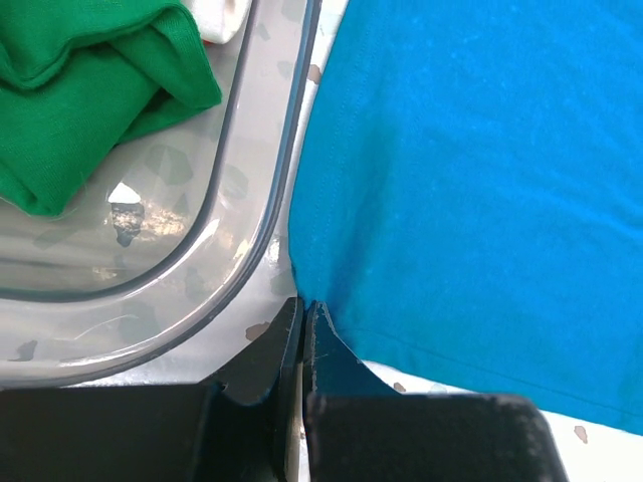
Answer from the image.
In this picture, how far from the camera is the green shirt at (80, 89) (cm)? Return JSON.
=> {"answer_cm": 12.4}
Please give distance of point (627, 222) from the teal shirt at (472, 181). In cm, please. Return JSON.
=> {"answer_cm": 9.6}
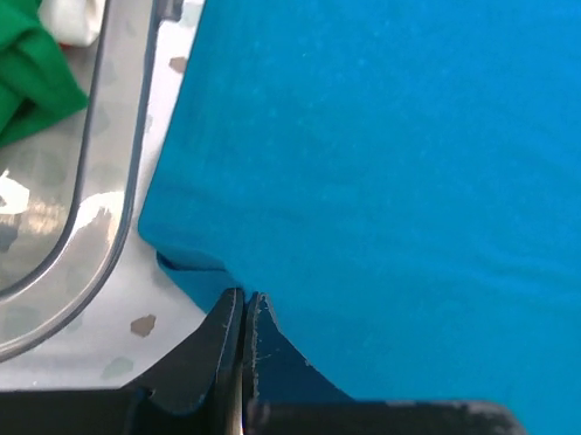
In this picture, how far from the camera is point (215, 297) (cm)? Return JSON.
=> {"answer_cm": 19.7}
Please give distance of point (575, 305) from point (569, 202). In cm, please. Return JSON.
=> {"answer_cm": 5.9}
